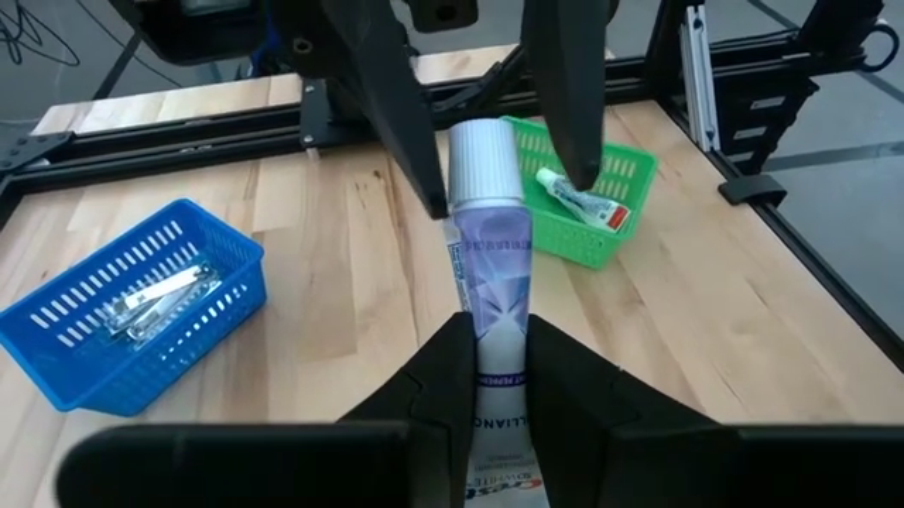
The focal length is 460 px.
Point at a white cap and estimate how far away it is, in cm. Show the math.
Position in the image: (485, 174)
Edge pixels: (450, 164), (517, 157)
Span in the image = sqrt((517 - 450)^2 + (164 - 157)^2) = 67 px
Real span: about 1.4 cm
Distance from the camera = focal length * real span / span in the image = 460 * 1.4 / 67 = 9.6 cm
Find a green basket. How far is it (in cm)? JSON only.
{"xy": [572, 240], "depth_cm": 37.4}
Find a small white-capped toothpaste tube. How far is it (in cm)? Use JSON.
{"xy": [601, 212], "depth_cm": 40.2}
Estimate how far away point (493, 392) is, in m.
0.090
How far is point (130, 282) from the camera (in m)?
0.370
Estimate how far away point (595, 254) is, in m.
0.374
